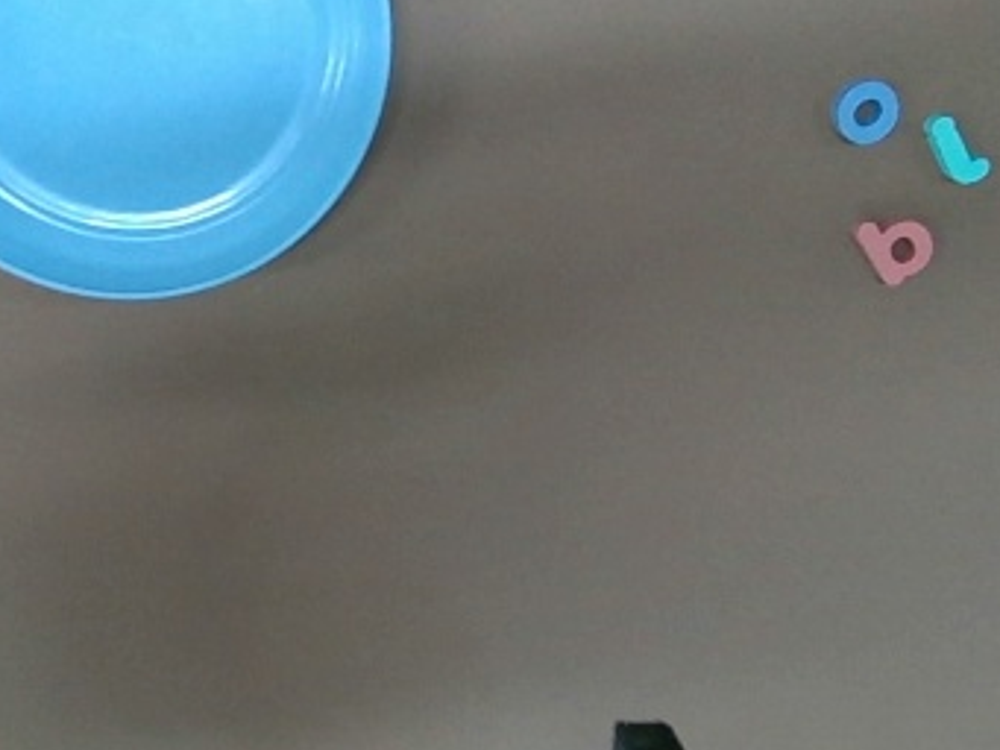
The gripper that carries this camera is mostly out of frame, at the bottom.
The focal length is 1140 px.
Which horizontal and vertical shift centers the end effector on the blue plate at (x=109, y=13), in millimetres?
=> left: 80, then up: 152
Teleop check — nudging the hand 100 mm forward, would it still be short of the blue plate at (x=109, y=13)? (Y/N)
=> Y
